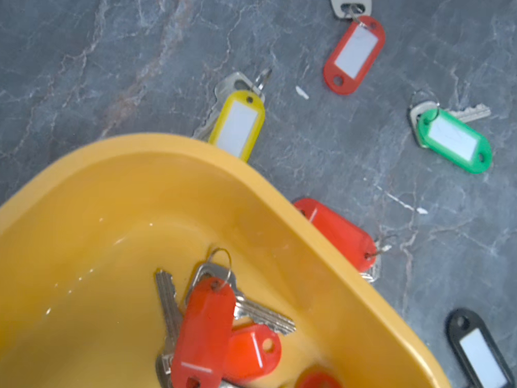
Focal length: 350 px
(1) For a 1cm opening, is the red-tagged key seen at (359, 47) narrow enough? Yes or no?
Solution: no
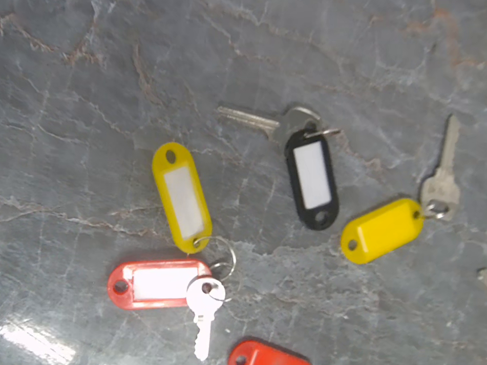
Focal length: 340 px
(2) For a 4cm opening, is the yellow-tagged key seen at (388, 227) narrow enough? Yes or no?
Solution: yes
